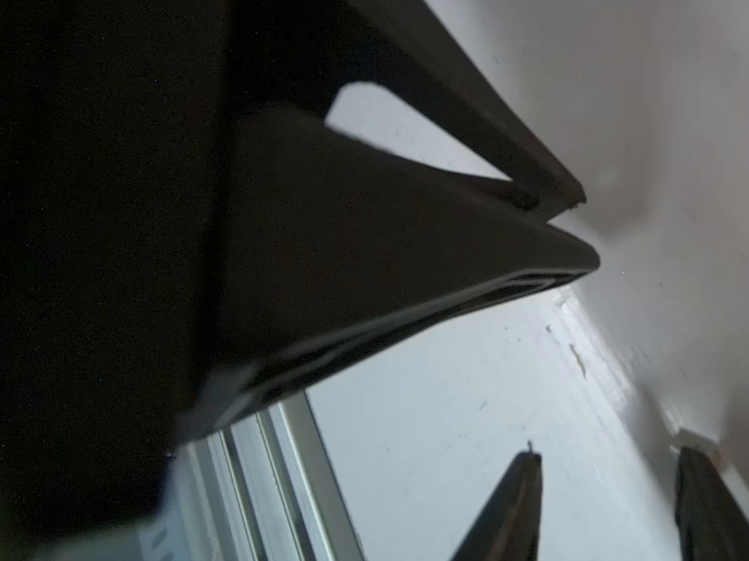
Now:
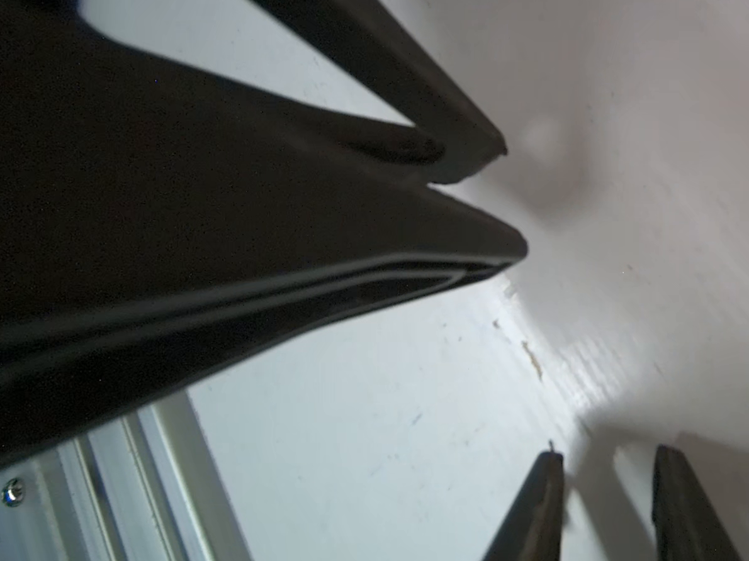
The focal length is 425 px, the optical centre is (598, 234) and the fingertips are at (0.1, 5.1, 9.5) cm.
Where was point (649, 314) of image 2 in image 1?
[676, 323]
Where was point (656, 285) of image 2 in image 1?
[683, 300]
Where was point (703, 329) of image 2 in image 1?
[722, 338]
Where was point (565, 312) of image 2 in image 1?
[609, 320]
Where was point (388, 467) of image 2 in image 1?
[458, 444]
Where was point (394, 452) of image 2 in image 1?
[463, 432]
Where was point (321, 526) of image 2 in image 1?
[405, 490]
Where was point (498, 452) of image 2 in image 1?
[548, 436]
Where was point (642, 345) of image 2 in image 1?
[669, 351]
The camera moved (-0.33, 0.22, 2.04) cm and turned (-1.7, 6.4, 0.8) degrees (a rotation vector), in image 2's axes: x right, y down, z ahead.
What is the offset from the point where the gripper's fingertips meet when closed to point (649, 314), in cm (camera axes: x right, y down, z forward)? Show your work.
Same point in image 1: (676, 323)
Lens distortion: small
With the camera's turn undone = (676, 323) rotated by (1.7, -6.4, -0.8) degrees = (629, 308)
Shift in x = 629 - 649 = -20 px
Pixels from centre = 629 - 598 = 31 px
Depth = (focal length * move right - pixels from centre * move ahead) / shift = (425 * (-0.33) - 31 * 2.04) / (-20) = (-140.25 - 63.24) / (-20) = -203.49 / (-20) = 10.2 cm
Right of the camera = (x - centre x) * depth / focal length = (649 - 598) * 10.2 / 425 = 1.2 cm
Down from the camera = (y - centre y) * depth / focal length = (314 - 234) * 10.2 / 425 = 1.9 cm
From the fingertips = (right, down, depth) - fingertips = (1.2, 1.9, 10.2) - (0.1, 5.1, 9.5) = (1.1, -3.2, 0.7) cm
Is that point where the fingertips would close? no
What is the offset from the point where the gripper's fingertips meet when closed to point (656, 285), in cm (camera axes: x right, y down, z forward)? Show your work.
Same point in image 1: (683, 300)
Lens distortion: small
With the camera's turn undone = (683, 300) rotated by (1.7, -6.4, -0.8) degrees = (635, 285)
Shift in x = 635 - 656 = -21 px
Pixels from centre = 635 - 598 = 37 px
Depth = (focal length * move right - pixels from centre * move ahead) / shift = (425 * (-0.33) - 37 * 2.04) / (-21) = (-140.25 - 75.48) / (-21) = -215.73 / (-21) = 10.3 cm
Right of the camera = (x - centre x) * depth / focal length = (656 - 598) * 10.3 / 425 = 1.4 cm
Down from the camera = (y - centre y) * depth / focal length = (285 - 234) * 10.3 / 425 = 1.2 cm
From the fingertips = (right, down, depth) - fingertips = (1.4, 1.2, 10.3) - (0.1, 5.1, 9.5) = (1.3, -3.9, 0.8) cm
Is that point where the fingertips would close? no
